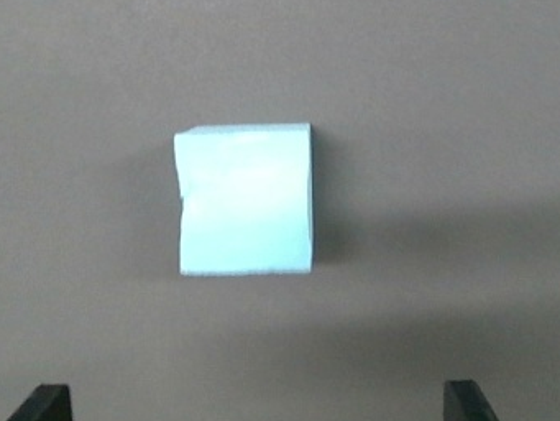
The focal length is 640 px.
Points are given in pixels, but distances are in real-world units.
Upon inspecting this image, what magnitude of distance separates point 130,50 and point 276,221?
4.99 inches

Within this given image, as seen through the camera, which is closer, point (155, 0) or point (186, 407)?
point (155, 0)

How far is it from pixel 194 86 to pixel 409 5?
0.12 m

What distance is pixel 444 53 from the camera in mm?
318

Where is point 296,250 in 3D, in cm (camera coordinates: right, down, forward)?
(0.7, 1.7, 27.1)

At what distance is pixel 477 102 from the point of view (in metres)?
0.32

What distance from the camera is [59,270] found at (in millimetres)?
350

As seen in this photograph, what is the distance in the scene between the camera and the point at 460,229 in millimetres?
334

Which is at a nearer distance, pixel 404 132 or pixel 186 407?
pixel 404 132

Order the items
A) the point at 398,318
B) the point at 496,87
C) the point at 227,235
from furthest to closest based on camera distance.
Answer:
the point at 398,318, the point at 496,87, the point at 227,235

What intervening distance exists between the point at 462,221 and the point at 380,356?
0.282 feet

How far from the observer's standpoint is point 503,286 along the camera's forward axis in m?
0.34

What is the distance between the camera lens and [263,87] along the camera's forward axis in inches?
12.84

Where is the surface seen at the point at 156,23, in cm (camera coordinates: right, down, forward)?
(-6.3, -9.5, 32.3)

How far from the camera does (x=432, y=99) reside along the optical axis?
0.32 meters

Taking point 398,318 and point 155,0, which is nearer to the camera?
point 155,0

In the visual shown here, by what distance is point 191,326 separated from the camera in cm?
35.3

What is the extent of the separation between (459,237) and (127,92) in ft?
0.62

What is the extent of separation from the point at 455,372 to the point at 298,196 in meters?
0.15

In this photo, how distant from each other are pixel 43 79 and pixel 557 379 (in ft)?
1.05

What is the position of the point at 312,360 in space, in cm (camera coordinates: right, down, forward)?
(1.8, 8.2, 35.3)

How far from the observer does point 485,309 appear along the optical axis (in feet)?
1.12

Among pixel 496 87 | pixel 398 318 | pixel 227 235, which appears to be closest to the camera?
pixel 227 235
